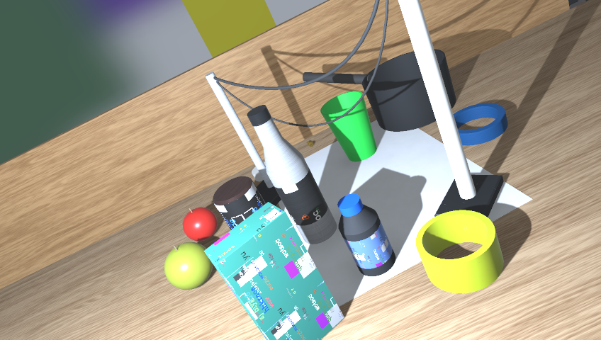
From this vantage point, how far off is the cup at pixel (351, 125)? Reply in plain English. The cup at pixel (351, 125) sits about 81.5 cm away.
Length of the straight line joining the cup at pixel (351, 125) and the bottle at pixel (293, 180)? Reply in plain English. 21.7 cm or so.
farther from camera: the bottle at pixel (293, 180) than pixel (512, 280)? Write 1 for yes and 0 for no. 1
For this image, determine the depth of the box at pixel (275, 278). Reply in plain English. I'd say 49.3 cm.
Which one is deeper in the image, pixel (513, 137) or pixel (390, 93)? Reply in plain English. Pixel (390, 93), I'd say.
